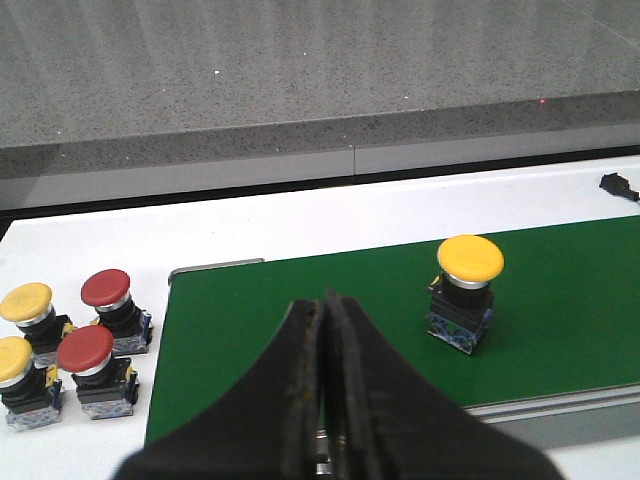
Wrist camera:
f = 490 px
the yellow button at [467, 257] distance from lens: 0.30 m
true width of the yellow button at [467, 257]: 0.04 m
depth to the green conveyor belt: 0.34 m
